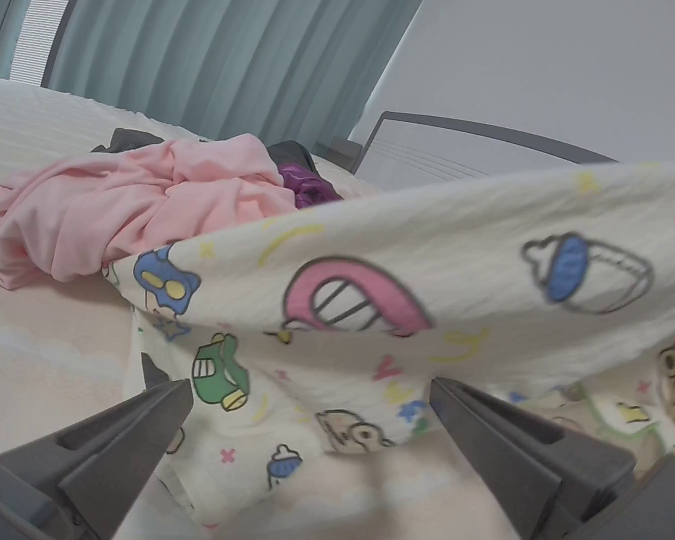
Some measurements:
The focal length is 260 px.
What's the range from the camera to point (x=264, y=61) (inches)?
42.1in.
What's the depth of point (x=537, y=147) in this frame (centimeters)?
54.0cm.
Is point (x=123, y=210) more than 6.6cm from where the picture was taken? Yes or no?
Yes.
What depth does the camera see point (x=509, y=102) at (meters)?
0.629m.
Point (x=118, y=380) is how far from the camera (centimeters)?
10.5cm.
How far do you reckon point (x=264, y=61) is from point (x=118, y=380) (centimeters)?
150.6cm.
